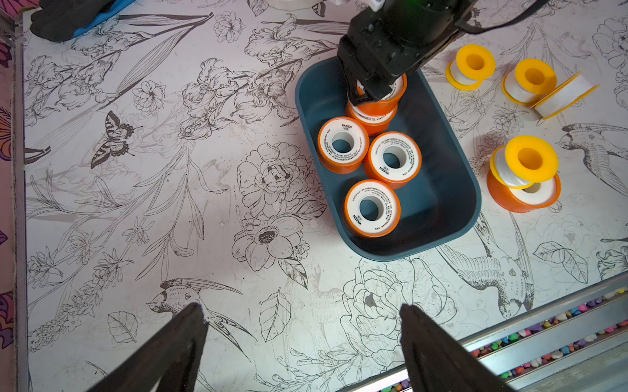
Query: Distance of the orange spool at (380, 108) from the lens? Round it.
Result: approximately 29 cm
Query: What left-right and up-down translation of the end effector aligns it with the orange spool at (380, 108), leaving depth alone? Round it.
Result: right 10 cm, then up 5 cm
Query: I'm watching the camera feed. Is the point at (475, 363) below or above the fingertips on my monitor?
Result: below
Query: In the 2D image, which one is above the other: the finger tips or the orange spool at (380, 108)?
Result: the orange spool at (380, 108)
